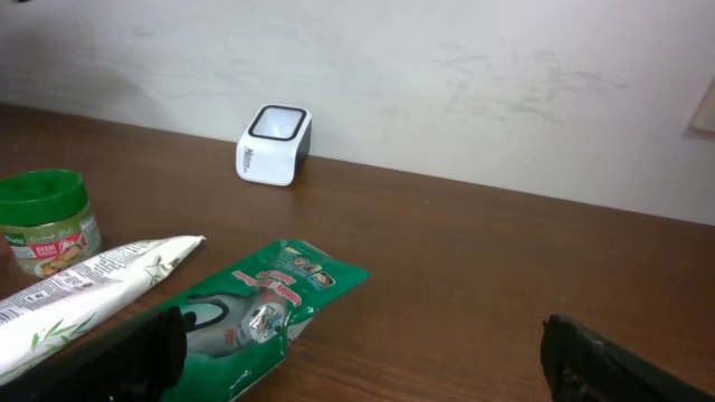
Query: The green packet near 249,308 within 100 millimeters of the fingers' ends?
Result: No.
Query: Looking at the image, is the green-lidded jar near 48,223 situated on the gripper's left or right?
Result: left
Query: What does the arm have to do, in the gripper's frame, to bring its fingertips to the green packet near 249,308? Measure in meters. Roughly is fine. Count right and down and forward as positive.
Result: (-0.08, 0.13, 0.16)
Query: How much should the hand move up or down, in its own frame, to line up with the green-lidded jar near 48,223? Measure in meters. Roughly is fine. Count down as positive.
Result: 0.08
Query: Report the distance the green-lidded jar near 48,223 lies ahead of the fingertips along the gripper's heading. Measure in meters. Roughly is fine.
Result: 0.20
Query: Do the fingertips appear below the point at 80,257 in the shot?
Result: Yes.
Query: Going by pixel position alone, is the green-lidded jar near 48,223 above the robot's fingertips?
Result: Yes.
